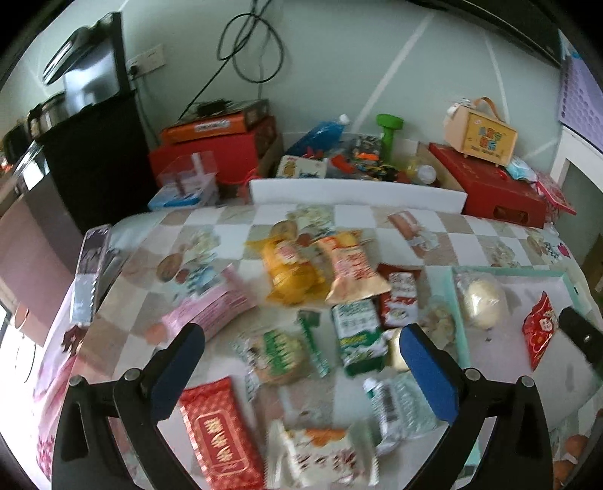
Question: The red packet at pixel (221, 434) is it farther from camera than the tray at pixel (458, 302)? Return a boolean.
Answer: false

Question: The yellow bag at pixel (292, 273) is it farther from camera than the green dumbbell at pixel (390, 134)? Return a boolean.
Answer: false

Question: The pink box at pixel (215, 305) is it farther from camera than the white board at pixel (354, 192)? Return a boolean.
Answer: false

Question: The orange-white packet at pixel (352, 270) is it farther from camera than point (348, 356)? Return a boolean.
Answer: true

